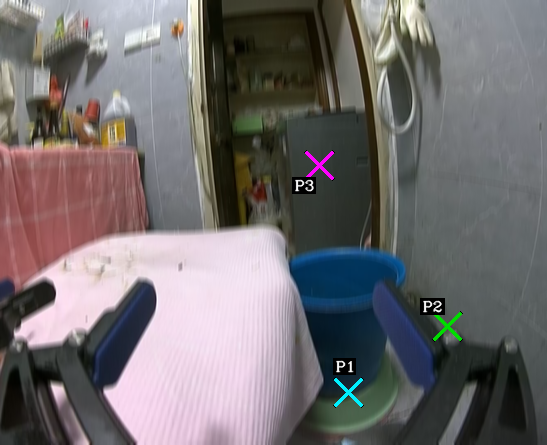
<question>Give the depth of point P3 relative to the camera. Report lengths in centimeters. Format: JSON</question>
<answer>{"estimate_cm": 126.0}</answer>
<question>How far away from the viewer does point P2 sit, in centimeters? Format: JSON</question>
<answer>{"estimate_cm": 68.9}</answer>
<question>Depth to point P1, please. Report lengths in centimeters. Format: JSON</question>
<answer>{"estimate_cm": 44.1}</answer>
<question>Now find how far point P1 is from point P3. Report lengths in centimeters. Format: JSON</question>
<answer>{"estimate_cm": 105.6}</answer>
